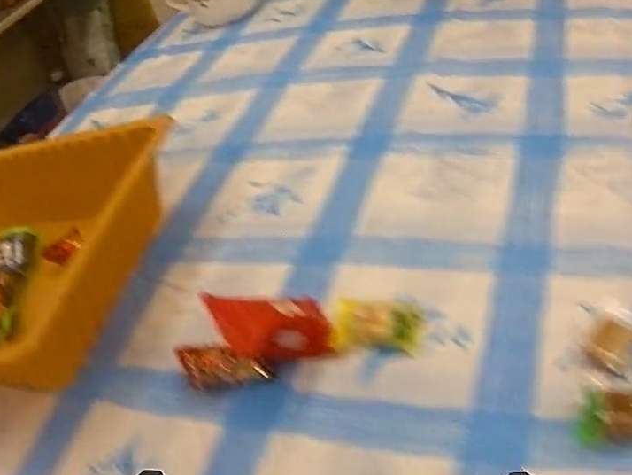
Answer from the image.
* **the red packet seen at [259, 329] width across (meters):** 0.03
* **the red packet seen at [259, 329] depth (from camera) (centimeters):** 31
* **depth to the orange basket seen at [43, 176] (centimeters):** 48
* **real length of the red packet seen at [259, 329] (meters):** 0.06
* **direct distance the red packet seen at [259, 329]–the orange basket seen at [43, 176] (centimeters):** 28
